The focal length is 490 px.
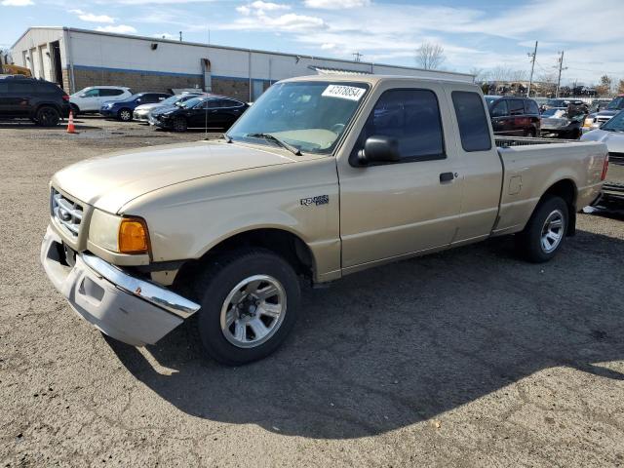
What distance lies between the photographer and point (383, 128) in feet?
12.8

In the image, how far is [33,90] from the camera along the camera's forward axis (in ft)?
65.3

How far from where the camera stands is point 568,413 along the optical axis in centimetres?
302

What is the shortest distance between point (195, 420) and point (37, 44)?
157 ft

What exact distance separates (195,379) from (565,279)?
408 cm

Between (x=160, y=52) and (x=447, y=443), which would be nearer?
(x=447, y=443)

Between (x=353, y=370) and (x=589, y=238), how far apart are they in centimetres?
510

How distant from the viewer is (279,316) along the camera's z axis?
3471mm

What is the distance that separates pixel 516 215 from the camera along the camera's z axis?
5125 millimetres

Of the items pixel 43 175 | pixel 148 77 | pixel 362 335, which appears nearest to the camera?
pixel 362 335

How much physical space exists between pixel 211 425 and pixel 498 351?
7.25 feet

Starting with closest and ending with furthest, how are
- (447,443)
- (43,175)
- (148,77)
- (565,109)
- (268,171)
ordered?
1. (447,443)
2. (268,171)
3. (43,175)
4. (565,109)
5. (148,77)

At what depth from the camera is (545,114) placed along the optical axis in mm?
22375

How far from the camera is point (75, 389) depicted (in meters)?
3.05

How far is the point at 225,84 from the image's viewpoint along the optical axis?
137 ft

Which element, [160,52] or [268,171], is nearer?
[268,171]

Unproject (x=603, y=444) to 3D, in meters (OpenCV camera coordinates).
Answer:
(1.64, 1.18, 2.77)

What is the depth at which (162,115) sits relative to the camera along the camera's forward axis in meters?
20.1

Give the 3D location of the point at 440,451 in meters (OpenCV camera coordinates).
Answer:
(0.70, 1.18, 2.66)

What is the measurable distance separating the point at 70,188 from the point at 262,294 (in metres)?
1.47

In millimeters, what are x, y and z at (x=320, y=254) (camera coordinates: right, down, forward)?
(60, 152, 3566)

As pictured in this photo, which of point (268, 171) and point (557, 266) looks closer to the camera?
point (268, 171)

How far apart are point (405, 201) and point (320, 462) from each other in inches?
83.9
